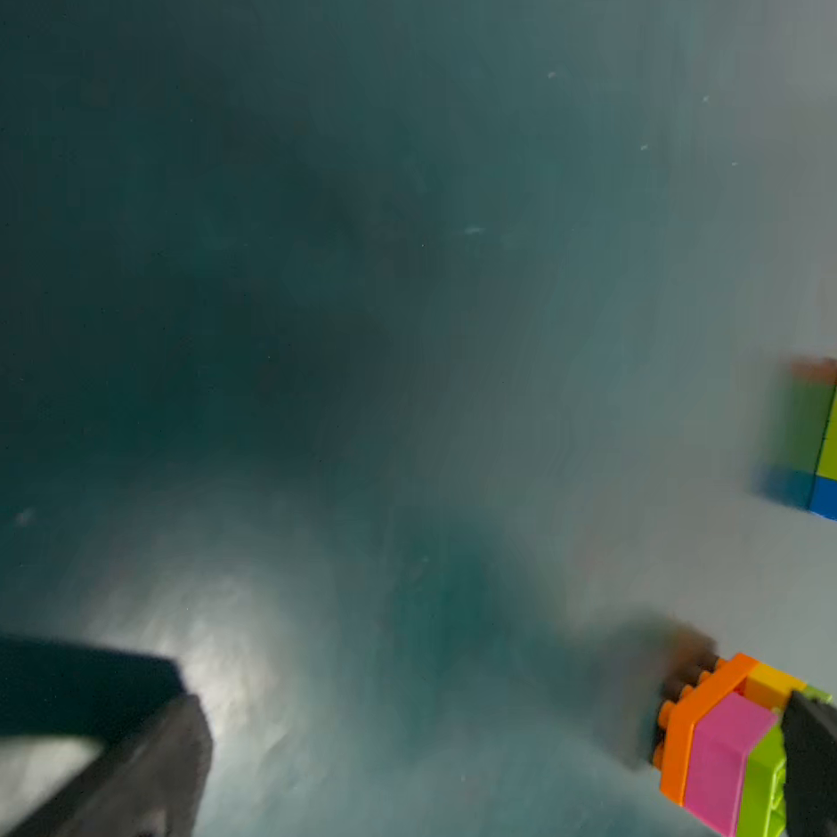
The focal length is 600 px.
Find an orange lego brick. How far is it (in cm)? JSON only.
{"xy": [682, 715], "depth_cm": 21.0}
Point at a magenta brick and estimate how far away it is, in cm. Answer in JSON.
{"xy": [735, 727], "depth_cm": 20.7}
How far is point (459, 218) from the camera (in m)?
0.114
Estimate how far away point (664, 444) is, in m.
0.186
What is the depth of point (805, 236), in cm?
24.5
